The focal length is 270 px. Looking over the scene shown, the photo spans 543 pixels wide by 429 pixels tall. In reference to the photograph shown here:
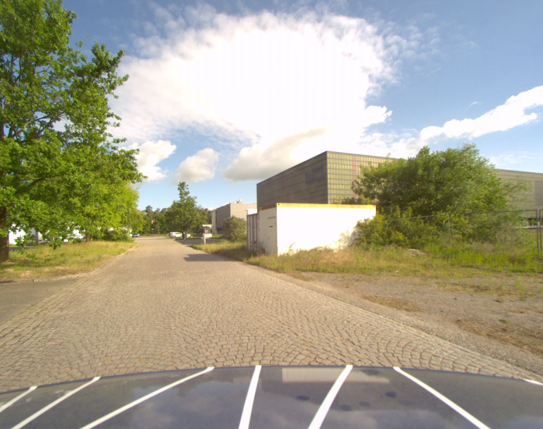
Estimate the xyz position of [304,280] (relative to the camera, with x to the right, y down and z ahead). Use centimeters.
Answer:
(102, 210, 843)

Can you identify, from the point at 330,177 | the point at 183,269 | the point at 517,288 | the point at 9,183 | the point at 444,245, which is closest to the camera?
the point at 517,288

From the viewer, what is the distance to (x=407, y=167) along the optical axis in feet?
63.4

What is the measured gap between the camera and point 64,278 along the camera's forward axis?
30.6 ft

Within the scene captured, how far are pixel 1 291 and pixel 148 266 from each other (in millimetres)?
5666

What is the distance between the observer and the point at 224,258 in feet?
52.4

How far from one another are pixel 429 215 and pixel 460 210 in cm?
359

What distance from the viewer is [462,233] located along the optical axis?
16201mm

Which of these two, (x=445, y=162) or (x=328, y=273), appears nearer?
(x=328, y=273)

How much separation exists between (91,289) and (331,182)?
2726 cm

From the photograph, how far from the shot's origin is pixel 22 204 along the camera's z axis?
7891 mm

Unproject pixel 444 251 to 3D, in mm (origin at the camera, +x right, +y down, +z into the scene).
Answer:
(7806, 1697, 12494)

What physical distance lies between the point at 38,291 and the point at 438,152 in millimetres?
22852

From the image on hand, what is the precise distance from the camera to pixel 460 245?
13778 millimetres

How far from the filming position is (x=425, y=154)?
17.9m

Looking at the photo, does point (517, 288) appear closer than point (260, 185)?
Yes

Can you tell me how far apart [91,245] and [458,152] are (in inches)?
1002

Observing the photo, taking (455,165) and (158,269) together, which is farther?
(455,165)

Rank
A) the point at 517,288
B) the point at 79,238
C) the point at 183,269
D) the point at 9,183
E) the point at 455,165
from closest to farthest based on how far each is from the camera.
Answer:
1. the point at 517,288
2. the point at 9,183
3. the point at 79,238
4. the point at 183,269
5. the point at 455,165

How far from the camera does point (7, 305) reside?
19.9 ft

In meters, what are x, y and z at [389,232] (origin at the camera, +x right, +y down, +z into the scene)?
(6.32, 0.99, 14.78)

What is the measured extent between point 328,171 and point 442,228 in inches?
632

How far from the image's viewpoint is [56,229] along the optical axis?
9.02m
